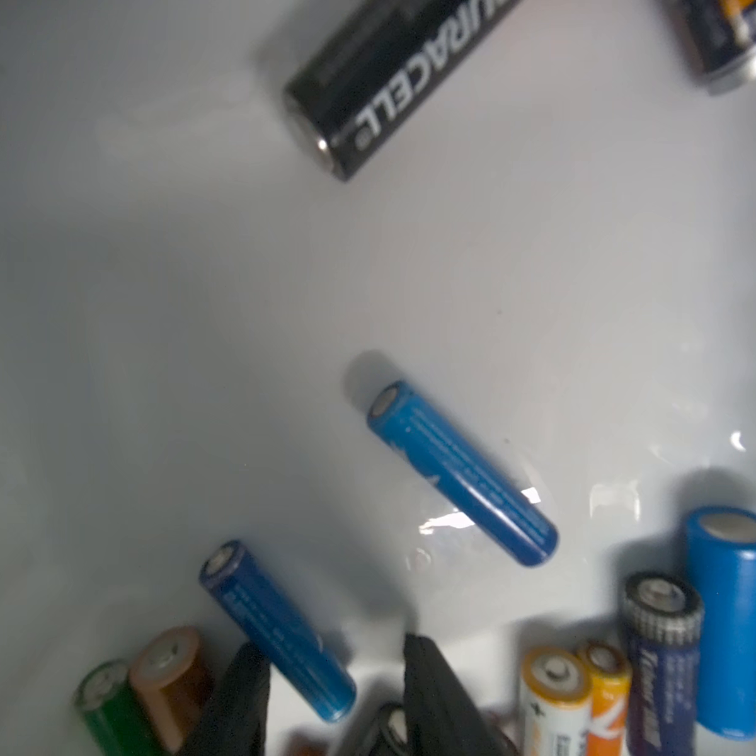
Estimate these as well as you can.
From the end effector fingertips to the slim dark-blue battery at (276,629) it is 1.8 cm.
